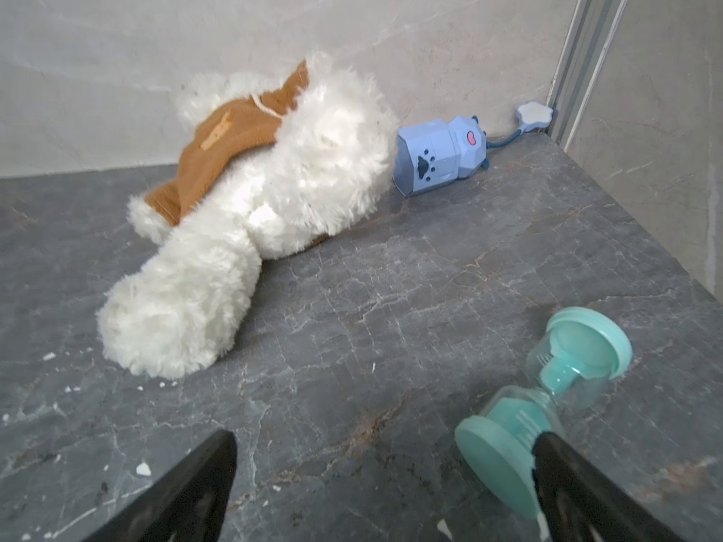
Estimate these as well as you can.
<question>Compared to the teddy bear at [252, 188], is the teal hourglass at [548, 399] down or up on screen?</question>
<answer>down</answer>
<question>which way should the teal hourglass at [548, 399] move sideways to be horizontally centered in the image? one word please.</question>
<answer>left</answer>
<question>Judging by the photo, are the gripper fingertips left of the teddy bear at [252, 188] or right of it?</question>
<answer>right</answer>
